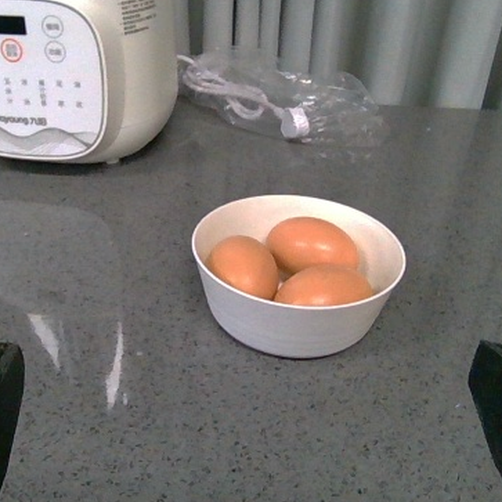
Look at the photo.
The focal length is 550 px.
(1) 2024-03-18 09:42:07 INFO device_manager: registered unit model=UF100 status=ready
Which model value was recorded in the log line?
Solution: The log line recorded the model as UF100.
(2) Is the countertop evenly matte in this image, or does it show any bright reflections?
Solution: It shows some bright reflections, including white streaks on the left side.
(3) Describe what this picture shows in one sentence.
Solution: A white bowl holding three brown eggs sits on a speckled grey countertop, with a white kitchen appliance and a clear plastic bag containing a white cable behind it.
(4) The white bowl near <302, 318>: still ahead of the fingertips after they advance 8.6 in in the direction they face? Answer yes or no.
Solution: No.
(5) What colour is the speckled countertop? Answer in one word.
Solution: Grey
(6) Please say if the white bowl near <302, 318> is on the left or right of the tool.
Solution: Right.
